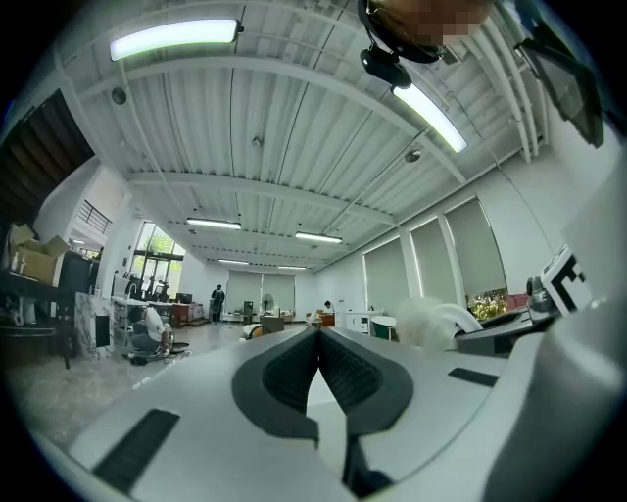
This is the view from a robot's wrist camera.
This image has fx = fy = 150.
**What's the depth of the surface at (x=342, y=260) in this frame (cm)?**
544 cm

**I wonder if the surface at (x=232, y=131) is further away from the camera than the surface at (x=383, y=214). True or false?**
False

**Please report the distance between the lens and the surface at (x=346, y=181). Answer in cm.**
225 cm

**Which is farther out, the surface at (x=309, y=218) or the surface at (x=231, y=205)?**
The surface at (x=309, y=218)

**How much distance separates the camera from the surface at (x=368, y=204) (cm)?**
279 cm

